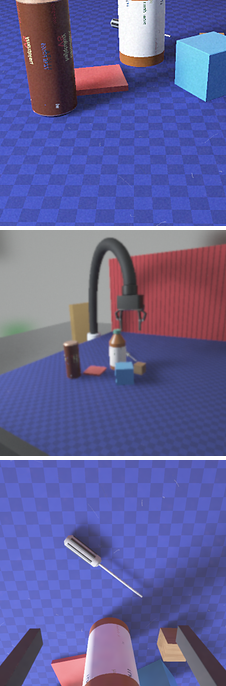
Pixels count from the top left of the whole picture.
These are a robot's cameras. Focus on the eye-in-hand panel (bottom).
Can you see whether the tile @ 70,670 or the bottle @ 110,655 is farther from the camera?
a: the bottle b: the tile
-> b
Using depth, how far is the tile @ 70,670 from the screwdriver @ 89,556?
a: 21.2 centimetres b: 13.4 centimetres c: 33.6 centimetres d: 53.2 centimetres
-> a
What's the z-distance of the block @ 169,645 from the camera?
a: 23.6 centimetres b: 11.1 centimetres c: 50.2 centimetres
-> a
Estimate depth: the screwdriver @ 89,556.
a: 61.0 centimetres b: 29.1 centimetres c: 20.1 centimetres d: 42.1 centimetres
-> c
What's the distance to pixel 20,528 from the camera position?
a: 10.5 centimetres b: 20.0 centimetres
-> b
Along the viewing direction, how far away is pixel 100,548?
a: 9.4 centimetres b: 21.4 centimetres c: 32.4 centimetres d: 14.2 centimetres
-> b
